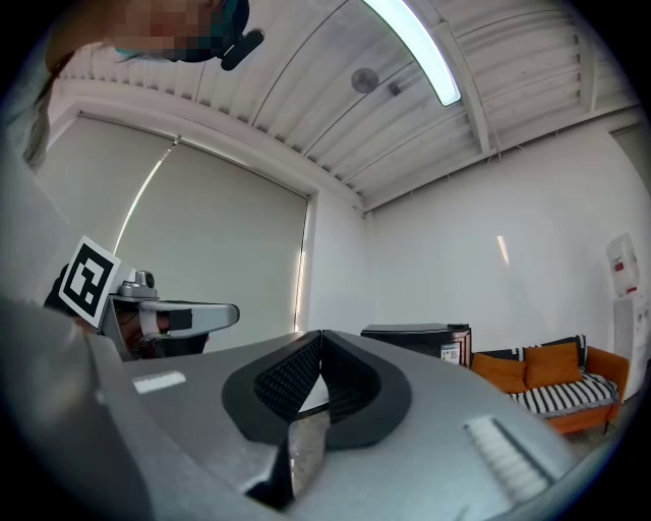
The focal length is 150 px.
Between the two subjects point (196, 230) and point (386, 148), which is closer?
point (196, 230)

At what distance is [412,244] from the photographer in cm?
183.4

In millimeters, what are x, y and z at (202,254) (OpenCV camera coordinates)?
(-1042, -15, 1141)

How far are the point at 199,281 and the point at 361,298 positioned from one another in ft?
5.92

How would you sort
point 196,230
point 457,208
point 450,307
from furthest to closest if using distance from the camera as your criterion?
1. point 457,208
2. point 450,307
3. point 196,230

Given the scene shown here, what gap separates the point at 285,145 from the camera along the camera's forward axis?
1600mm

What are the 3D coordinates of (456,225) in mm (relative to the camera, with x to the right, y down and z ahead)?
(1525, -360, 1439)

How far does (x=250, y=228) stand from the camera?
1.47 meters

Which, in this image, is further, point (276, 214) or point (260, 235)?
point (276, 214)

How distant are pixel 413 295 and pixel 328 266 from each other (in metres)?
1.09

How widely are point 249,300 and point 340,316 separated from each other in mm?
970

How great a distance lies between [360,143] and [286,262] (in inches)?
63.63

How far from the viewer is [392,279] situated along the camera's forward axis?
194.2cm

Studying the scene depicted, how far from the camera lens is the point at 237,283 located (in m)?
1.28

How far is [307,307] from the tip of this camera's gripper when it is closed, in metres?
1.44

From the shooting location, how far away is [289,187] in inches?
73.64

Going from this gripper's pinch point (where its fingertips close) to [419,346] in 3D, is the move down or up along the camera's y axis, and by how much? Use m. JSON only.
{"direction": "down", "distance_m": 0.244}

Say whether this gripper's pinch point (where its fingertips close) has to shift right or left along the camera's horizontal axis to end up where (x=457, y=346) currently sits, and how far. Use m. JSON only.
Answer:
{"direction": "right", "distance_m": 0.445}

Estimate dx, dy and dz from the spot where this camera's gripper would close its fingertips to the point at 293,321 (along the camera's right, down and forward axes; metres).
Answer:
(-0.307, 0.622, 1.429)

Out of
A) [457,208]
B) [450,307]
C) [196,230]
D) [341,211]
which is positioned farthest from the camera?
[341,211]

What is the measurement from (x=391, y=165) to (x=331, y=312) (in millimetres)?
2000

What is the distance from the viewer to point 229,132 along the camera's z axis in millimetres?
1225

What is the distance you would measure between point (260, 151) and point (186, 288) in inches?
62.17

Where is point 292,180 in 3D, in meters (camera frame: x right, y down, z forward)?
(-0.386, -0.949, 1.794)

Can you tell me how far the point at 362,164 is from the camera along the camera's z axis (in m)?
1.83

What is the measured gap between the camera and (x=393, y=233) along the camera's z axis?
2094mm

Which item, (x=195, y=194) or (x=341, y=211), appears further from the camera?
(x=341, y=211)
